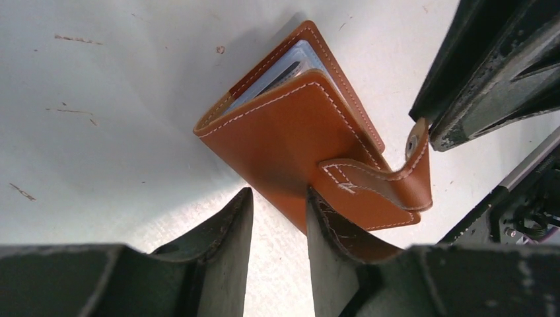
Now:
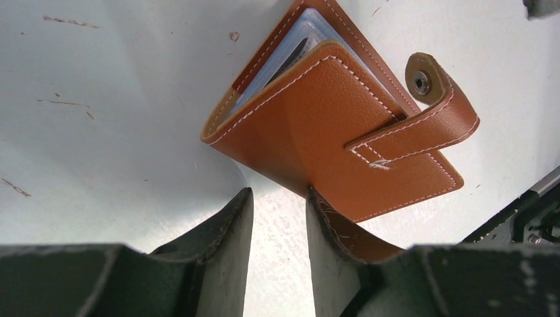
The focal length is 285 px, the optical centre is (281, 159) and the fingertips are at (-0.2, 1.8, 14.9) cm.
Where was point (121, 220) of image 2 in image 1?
[121, 222]
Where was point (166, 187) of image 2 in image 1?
[162, 189]
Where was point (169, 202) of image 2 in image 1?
[165, 203]
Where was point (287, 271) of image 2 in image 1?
[280, 271]
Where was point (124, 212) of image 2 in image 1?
[123, 214]
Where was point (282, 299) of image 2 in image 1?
[277, 301]
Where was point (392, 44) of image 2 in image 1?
[358, 54]
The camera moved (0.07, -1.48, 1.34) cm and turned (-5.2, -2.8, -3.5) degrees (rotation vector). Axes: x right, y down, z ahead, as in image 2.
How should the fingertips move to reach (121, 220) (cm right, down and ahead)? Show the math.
In image 1: (121, 222)
Lens distortion: small
Corrected for the turn = (121, 222) rotated by (5.2, 2.8, 3.5) degrees = (138, 185)
Shift in y = 185 - 220 = -35 px
Pixels from centre = 185 - 159 = 26 px
Depth = (focal length * move down - pixels from centre * move ahead) / shift = (285 * (-1.48) - 26 * 1.34) / (-35) = (-421.8 - 34.84) / (-35) = -456.64 / (-35) = 13.0 cm
Right of the camera = (x - centre x) * depth / focal length = (121 - 281) * 13.0 / 285 = -7.3 cm
Down from the camera = (y - centre y) * depth / focal length = (220 - 159) * 13.0 / 285 = 2.8 cm
Offset = (right, down, depth) - fingertips = (-7.3, 2.8, 13.0) - (-0.2, 1.8, 14.9) = (-7.1, 1.0, -1.9) cm
Is that point where the fingertips would close? no
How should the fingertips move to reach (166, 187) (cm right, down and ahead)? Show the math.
In image 1: (162, 189)
Lens distortion: small
Corrected for the turn = (162, 189) rotated by (5.2, 2.8, 3.5) degrees = (178, 156)
Shift in y = 156 - 187 = -31 px
Pixels from centre = 156 - 159 = -3 px
Depth = (focal length * move down - pixels from centre * move ahead) / shift = (285 * (-1.48) - (-3) * 1.34) / (-31) = (-421.8 - (-4.02)) / (-31) = -417.78 / (-31) = 13.5 cm
Right of the camera = (x - centre x) * depth / focal length = (166 - 281) * 13.5 / 285 = -5.4 cm
Down from the camera = (y - centre y) * depth / focal length = (187 - 159) * 13.5 / 285 = 1.3 cm
Offset = (right, down, depth) - fingertips = (-5.4, 1.3, 13.5) - (-0.2, 1.8, 14.9) = (-5.2, -0.5, -1.4) cm
Is that point where the fingertips would close? no
